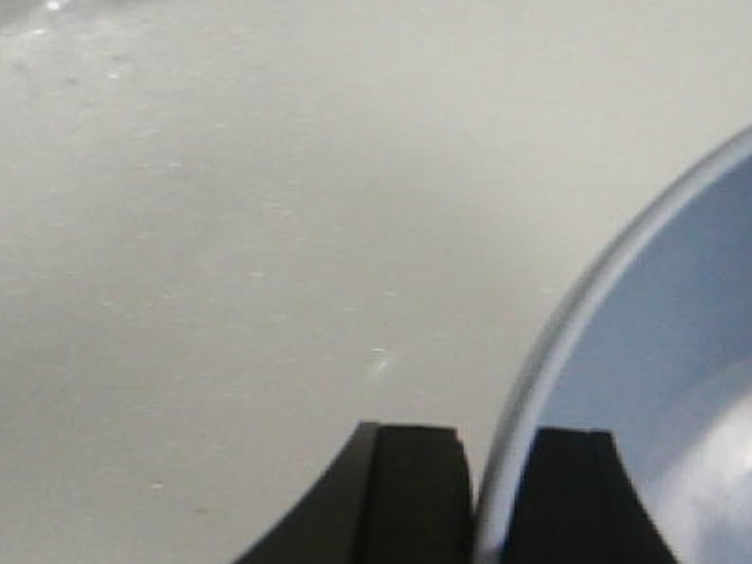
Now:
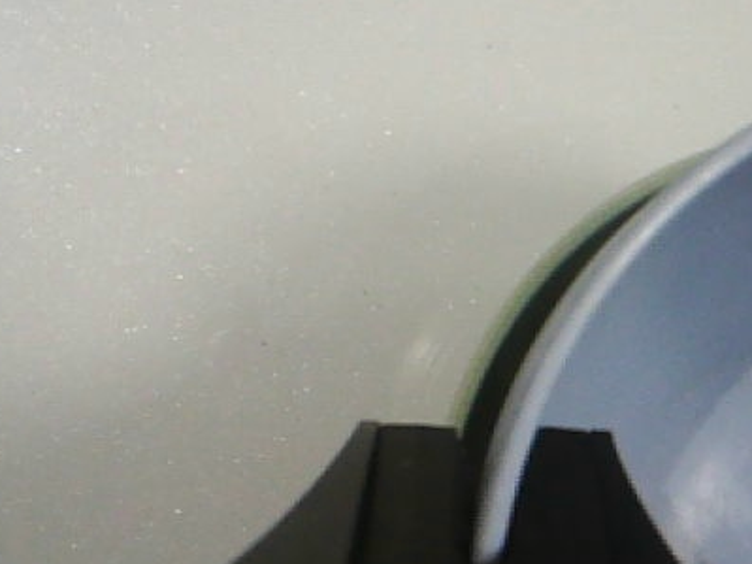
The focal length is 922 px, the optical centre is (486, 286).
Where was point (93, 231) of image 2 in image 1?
[632, 166]
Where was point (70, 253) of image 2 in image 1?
[615, 175]
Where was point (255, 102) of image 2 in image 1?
[745, 124]
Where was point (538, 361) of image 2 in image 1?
moved
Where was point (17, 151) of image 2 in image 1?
[603, 102]
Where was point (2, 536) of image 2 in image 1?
[529, 332]
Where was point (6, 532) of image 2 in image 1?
[532, 331]
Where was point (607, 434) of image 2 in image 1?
on the gripper
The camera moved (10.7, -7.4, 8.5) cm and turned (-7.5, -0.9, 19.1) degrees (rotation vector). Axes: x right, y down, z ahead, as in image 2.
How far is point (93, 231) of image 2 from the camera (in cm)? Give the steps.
In image 1: (632, 166)
Lens distortion: small
With the camera's turn undone = (632, 166) rotated by (7.5, 0.9, -19.1) degrees = (582, -3)
Parallax in x = 582 − 93 = 489 px
Pixels from centre = 582 − 486 = 96 px
Depth = (focal length × move right − pixels from centre × move ahead) / parallax = (922 × 10.7 − 96 × 8.5) / 489 = (9865.4 − 816) / 489 = 9049.4 / 489 = 18.5 cm
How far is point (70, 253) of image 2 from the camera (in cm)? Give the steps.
In image 1: (615, 175)
Lens distortion: small
With the camera's turn undone = (615, 175) rotated by (7.5, 0.9, -19.1) degrees = (568, 12)
Parallax in x = 568 − 70 = 498 px
Pixels from centre = 568 − 486 = 82 px
Depth = (focal length × move right − pixels from centre × move ahead) / parallax = (922 × 10.7 − 82 × 8.5) / 498 = (9865.4 − 697) / 498 = 9168.4 / 498 = 18.4 cm
